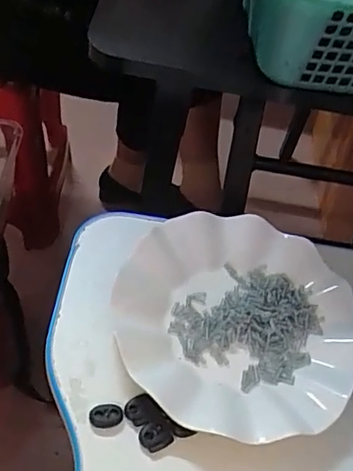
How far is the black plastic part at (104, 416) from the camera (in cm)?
36.1
